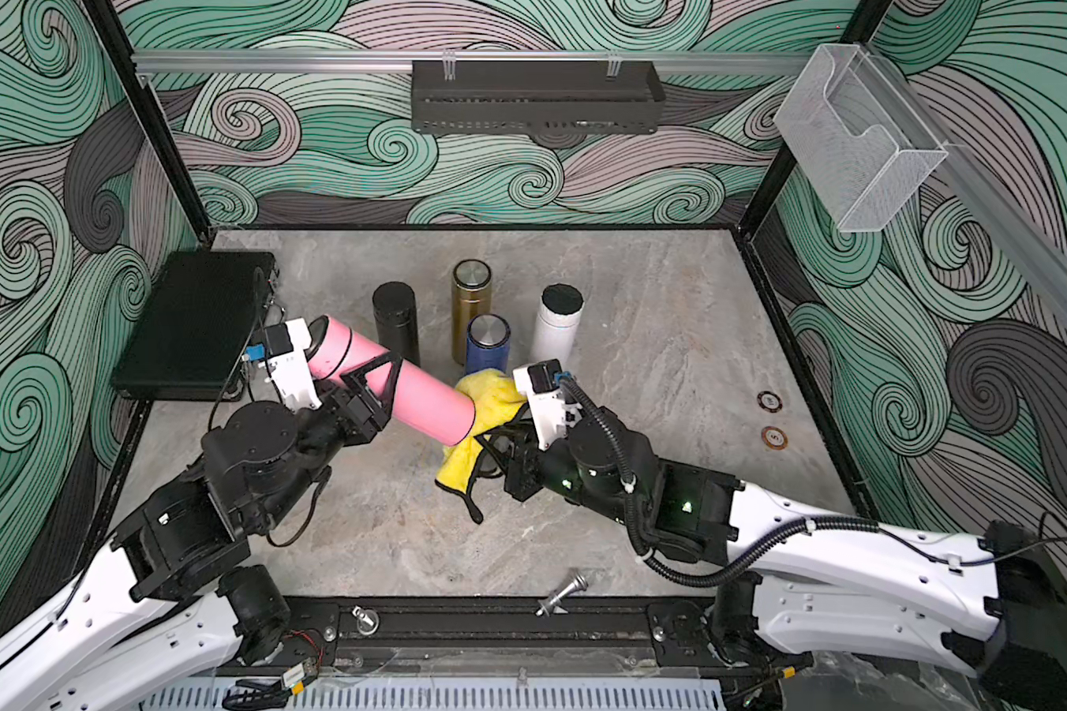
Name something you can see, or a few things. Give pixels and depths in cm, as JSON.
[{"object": "silver knob on rail", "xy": [368, 623], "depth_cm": 72.5}, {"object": "black hard case", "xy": [180, 292], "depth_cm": 105.3}, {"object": "silver bolt on rail", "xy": [555, 603], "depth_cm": 76.5}, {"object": "white slotted cable duct", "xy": [129, 698], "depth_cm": 55.0}]
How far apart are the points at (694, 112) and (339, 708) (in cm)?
108.6
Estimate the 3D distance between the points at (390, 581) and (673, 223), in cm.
93.5
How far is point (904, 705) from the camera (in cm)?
70.0
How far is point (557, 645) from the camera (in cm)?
76.0
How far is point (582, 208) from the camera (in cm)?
125.0
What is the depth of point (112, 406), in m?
0.960
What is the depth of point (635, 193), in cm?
122.1
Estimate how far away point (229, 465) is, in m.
0.432
